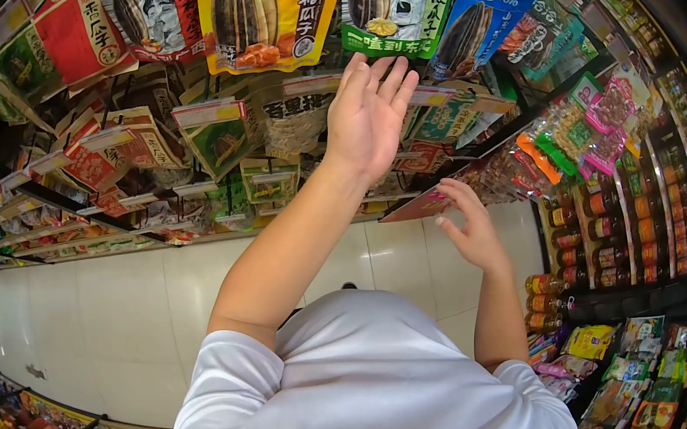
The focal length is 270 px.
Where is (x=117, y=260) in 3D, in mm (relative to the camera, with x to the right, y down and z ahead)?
(-1773, 350, 1515)

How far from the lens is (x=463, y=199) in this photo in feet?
1.32

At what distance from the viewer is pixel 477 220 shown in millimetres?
382

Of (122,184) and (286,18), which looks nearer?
(286,18)

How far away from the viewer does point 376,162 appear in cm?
27.5

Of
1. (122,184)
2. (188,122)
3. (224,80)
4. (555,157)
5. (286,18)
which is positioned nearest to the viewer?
(286,18)

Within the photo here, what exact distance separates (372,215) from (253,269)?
4.096 feet

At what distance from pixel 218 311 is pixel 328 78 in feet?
1.05

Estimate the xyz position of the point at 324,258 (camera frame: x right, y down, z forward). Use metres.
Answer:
(-0.022, 0.050, 0.306)

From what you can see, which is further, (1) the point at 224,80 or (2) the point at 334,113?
(1) the point at 224,80

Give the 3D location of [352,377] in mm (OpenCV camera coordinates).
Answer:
(10, 166, 236)

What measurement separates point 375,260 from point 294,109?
1.24 meters

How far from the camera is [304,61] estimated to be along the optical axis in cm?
29.7

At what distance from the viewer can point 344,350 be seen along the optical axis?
0.29m

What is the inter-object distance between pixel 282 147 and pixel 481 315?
1.623ft

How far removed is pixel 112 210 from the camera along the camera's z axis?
0.61 metres

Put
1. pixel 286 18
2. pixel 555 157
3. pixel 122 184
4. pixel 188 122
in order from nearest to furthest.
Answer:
1. pixel 286 18
2. pixel 188 122
3. pixel 555 157
4. pixel 122 184

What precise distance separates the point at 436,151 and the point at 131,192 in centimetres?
96.0

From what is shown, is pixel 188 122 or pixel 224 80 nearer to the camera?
pixel 188 122

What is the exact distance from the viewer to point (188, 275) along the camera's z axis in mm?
1222

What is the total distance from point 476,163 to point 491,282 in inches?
18.12

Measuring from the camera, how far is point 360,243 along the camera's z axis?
160.1 centimetres

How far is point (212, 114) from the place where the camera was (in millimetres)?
288
